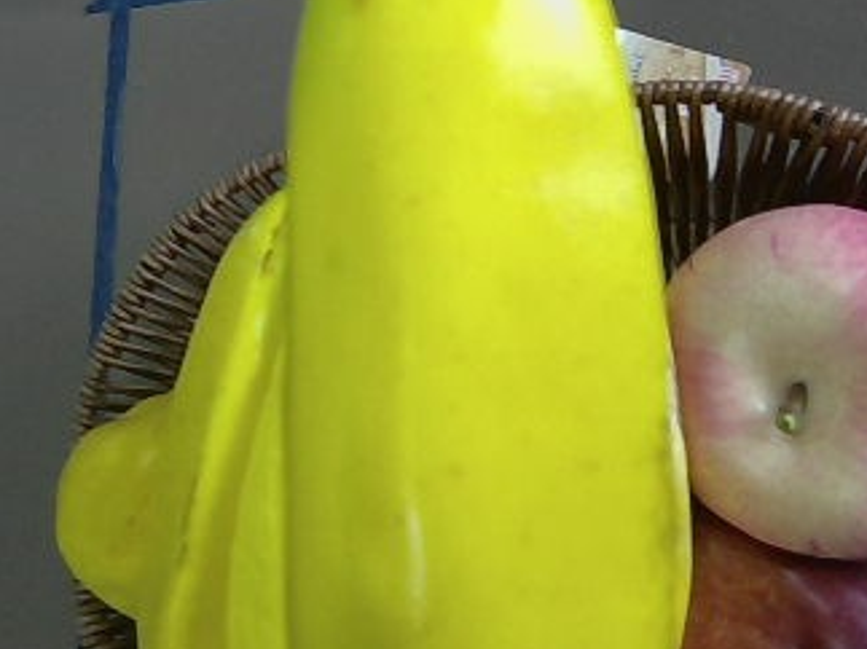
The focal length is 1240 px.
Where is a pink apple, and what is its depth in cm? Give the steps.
Position in the image: (844, 371)
Edge pixels: (824, 205), (865, 556)
Span in the image = √((865 - 824)² + (556 - 205)²) = 353 px
True span ≈ 8.0 cm
Distance from the camera = focal length × true span / span in the image = 1240 × 8.0 / 353 = 28.1 cm
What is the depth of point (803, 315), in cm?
28.0
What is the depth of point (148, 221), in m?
0.471
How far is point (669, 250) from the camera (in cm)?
37.2
